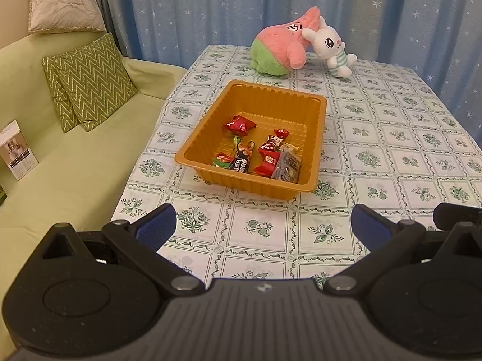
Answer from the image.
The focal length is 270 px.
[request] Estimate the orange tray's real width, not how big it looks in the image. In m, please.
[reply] ~0.215 metres
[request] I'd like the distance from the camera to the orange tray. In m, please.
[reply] ~0.587 metres
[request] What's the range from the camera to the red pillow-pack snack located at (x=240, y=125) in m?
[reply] ~0.520 metres
